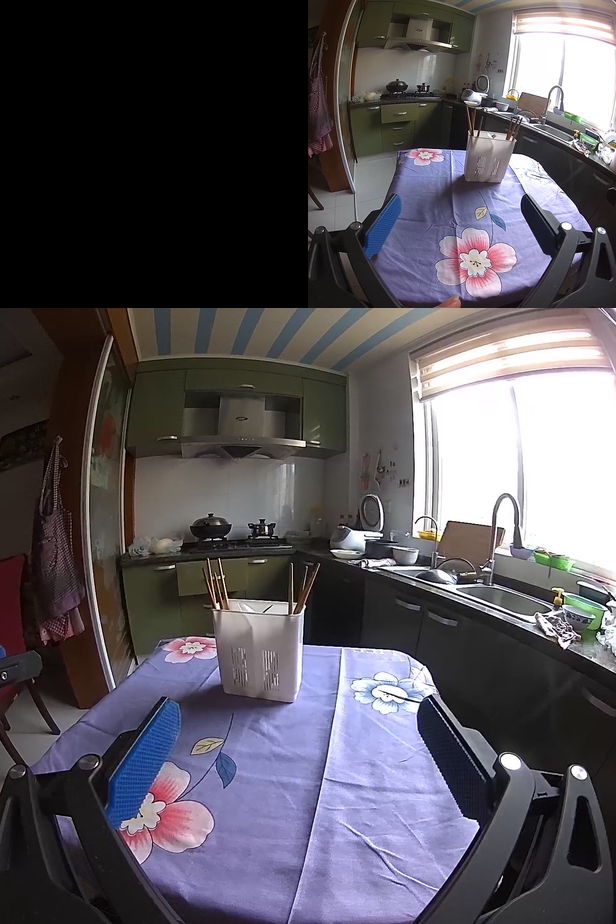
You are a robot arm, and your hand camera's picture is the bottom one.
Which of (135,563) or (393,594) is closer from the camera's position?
(393,594)

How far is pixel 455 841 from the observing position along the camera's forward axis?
0.696 ft

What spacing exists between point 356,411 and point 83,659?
2687 millimetres

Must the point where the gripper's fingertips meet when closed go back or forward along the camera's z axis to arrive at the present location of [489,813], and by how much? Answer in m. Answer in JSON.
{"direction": "back", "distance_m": 0.074}

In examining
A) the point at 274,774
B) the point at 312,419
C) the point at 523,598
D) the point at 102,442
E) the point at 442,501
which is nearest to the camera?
the point at 274,774

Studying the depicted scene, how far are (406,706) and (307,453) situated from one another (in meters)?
2.411

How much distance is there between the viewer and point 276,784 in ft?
1.008

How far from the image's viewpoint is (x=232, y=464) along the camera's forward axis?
7.278 feet

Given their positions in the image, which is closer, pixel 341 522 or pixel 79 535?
pixel 79 535

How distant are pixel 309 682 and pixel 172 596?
1633 millimetres

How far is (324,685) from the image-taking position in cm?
53.2

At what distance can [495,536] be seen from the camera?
105.6cm

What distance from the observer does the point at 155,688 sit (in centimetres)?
48.3

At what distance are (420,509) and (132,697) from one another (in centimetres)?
187.3

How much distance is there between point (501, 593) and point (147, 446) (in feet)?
7.800

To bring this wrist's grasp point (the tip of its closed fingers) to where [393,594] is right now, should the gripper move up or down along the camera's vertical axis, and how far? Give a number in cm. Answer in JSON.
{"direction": "up", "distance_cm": 12.9}

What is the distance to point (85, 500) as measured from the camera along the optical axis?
990mm

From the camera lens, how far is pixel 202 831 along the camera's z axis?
23.0 cm

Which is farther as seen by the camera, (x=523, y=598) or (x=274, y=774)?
(x=523, y=598)

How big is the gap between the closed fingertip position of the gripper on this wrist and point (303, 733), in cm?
30.3

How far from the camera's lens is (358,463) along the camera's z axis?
7.068 ft

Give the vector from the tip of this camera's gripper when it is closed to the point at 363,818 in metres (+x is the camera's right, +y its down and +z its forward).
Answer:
(0.068, 0.182, 0.132)

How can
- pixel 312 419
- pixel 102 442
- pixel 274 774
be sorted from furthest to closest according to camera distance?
pixel 312 419 > pixel 102 442 > pixel 274 774

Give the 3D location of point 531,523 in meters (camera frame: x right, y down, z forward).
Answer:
(1.111, -0.458, 1.077)

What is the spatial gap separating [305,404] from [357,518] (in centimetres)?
107.2

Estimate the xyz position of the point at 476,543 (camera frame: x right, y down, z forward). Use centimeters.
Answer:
(86.1, -36.7, 127.9)

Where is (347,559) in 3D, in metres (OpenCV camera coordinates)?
(0.224, -0.316, 1.615)
